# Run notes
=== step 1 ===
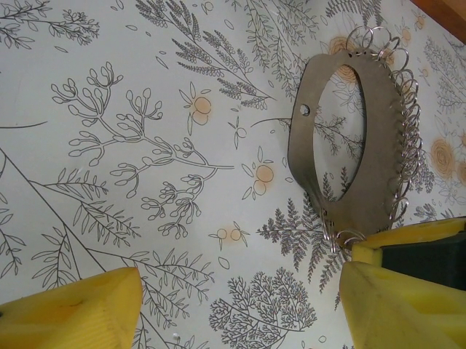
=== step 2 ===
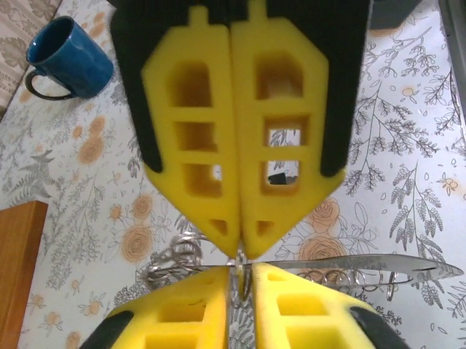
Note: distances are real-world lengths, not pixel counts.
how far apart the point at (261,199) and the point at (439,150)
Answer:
Around 0.232m
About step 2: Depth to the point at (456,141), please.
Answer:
Around 0.232m
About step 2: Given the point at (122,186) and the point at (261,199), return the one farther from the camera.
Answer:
The point at (122,186)
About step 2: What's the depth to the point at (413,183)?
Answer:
Around 0.232m
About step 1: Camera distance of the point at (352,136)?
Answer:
Around 0.226m
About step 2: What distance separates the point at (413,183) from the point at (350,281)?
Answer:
Around 0.096m
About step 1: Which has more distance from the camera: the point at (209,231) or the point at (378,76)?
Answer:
The point at (378,76)
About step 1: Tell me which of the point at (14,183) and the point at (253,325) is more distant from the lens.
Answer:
The point at (253,325)
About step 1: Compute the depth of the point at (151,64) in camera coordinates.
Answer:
Around 0.160m
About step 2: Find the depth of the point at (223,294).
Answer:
Around 0.072m
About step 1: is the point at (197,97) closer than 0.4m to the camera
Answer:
Yep
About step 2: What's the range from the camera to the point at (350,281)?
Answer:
Around 0.218m
